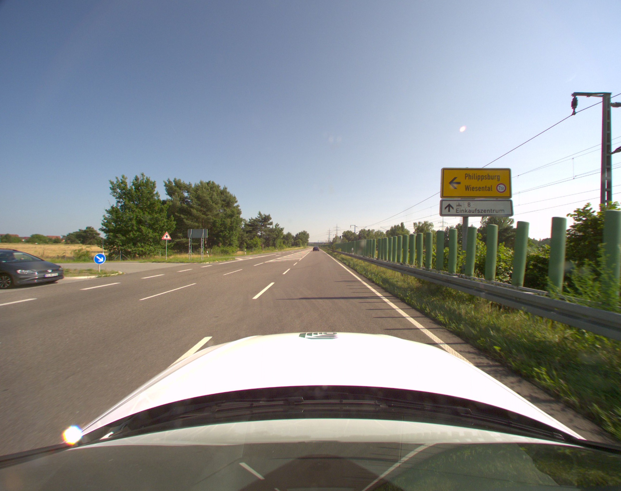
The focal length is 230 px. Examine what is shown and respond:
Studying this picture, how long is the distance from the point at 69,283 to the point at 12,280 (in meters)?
1.70

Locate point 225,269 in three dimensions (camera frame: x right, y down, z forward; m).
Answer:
(-6.19, 1.74, 16.06)

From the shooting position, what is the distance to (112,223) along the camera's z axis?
2804 cm

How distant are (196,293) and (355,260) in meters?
15.1

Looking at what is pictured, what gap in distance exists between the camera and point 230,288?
854 centimetres

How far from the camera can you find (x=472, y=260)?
18.6 ft

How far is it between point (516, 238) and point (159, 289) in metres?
10.6

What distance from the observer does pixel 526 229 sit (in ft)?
14.3

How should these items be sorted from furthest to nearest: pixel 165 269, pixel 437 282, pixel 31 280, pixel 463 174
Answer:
pixel 165 269, pixel 31 280, pixel 463 174, pixel 437 282

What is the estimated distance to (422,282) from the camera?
7873 millimetres

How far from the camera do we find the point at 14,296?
7878 mm

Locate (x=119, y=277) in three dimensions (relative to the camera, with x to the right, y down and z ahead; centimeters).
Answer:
(-1056, 177, 1257)

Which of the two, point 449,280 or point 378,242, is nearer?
point 449,280

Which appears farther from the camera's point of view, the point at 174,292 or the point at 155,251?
the point at 155,251

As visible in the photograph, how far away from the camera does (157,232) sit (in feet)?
104

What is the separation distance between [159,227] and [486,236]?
118ft

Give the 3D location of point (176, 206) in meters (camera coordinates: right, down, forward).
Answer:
(-24.91, -6.68, 41.80)

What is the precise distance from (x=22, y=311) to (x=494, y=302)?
11031mm

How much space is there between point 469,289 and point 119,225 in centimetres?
3687

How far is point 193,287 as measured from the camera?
9159mm

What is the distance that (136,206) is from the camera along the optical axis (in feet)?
99.0

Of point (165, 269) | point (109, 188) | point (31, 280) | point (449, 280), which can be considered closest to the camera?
point (449, 280)

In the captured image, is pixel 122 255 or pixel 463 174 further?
pixel 122 255
